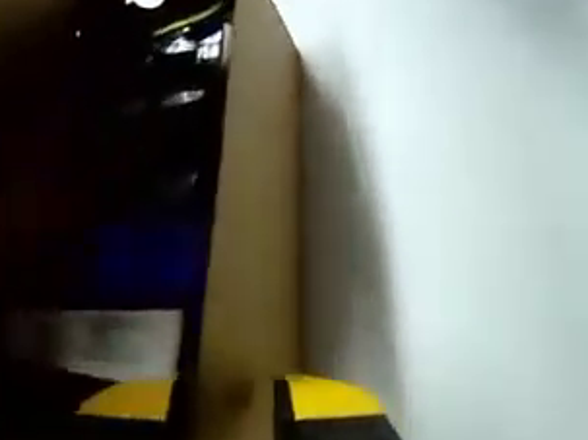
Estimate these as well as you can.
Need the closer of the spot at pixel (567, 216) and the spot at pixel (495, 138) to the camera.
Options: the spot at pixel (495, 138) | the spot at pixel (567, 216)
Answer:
the spot at pixel (567, 216)
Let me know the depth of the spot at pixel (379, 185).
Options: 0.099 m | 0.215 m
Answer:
0.215 m
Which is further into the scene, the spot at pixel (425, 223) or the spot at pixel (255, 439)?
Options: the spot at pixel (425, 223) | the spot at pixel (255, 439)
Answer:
the spot at pixel (425, 223)
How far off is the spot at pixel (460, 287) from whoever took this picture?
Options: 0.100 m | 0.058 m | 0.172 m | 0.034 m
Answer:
0.172 m
